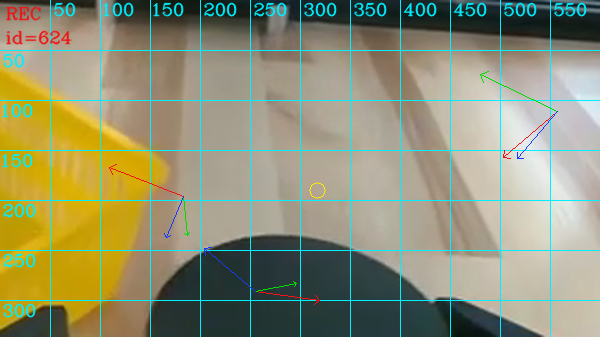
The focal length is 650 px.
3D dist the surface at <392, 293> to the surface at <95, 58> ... 30 cm
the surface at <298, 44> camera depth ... 41 cm
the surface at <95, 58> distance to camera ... 36 cm
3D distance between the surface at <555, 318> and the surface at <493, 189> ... 8 cm
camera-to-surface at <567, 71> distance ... 43 cm
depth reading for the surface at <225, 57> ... 38 cm
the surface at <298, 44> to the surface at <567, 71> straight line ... 17 cm
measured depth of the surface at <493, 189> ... 31 cm
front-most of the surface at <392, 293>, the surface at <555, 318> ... the surface at <392, 293>
